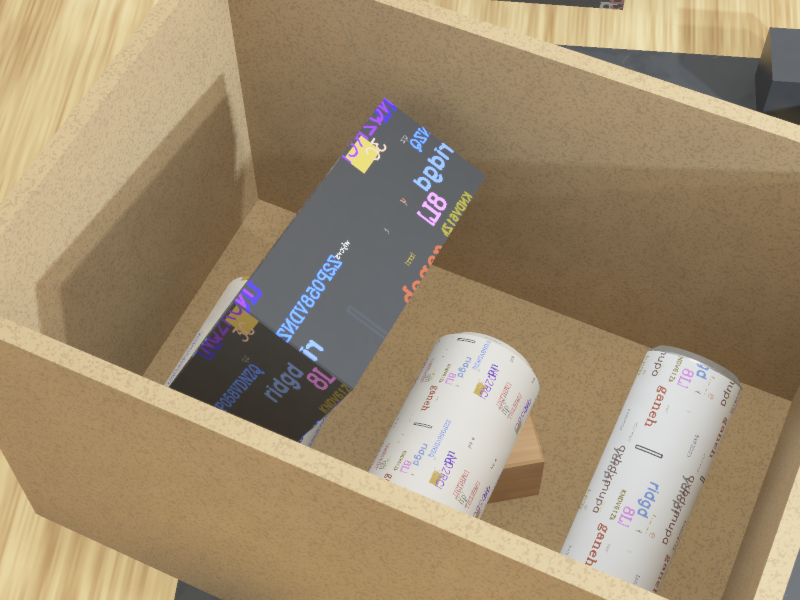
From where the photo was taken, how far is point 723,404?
70.4 cm

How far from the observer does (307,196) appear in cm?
87.9

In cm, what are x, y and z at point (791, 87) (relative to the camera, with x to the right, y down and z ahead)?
(25.6, -13.9, 90.4)

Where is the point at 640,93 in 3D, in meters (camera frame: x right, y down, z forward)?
(0.117, -0.101, 0.673)

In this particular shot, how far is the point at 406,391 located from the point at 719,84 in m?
0.329

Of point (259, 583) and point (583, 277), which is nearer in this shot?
point (259, 583)

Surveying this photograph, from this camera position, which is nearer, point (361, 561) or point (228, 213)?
point (361, 561)

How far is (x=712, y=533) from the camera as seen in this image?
77.7 cm

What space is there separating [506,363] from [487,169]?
4.75 inches

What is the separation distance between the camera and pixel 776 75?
903 mm

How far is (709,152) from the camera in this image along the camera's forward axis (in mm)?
684

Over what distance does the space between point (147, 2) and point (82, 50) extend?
6.3 centimetres

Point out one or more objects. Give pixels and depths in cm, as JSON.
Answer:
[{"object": "box", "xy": [334, 279], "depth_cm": 65.4}, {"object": "can", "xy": [654, 467], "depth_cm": 69.3}]

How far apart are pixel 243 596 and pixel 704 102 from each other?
0.350 m

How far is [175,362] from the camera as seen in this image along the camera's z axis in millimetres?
840

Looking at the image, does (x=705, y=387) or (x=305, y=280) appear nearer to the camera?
(x=305, y=280)

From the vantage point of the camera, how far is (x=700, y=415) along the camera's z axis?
0.698 metres

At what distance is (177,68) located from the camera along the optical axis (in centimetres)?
73.0
